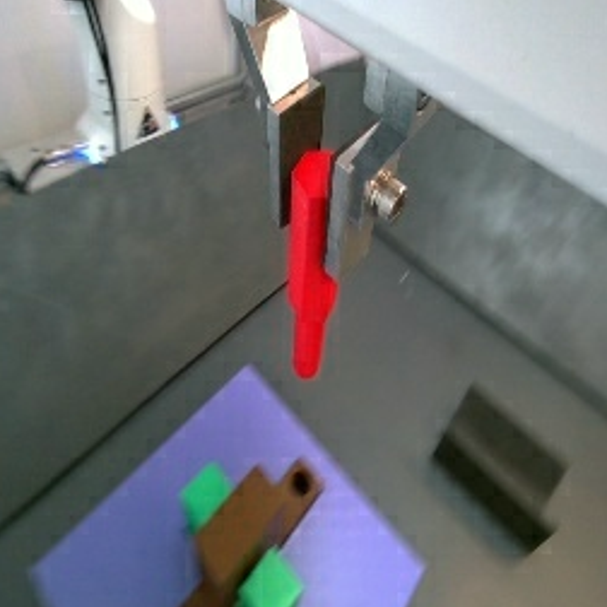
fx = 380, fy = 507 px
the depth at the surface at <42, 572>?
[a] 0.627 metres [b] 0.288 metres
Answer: b
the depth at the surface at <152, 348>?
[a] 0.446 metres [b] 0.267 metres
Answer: a
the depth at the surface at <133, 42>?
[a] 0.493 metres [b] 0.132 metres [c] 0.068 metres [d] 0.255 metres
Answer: a
